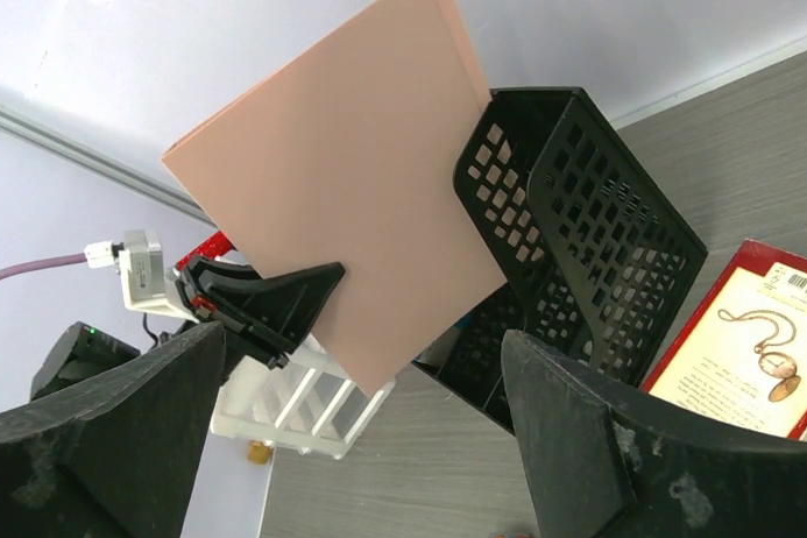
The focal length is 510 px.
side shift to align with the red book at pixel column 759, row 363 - Right 327mm
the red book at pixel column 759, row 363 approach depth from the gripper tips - 129mm
